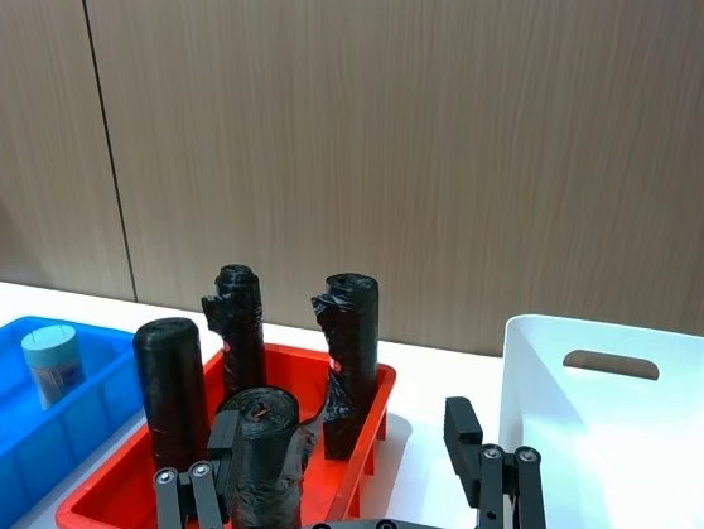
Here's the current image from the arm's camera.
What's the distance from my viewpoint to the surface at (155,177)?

approximately 26.3 in

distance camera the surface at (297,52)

approximately 21.9 in

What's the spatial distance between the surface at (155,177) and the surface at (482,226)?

approximately 17.1 in

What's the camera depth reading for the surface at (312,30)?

approximately 21.4 in

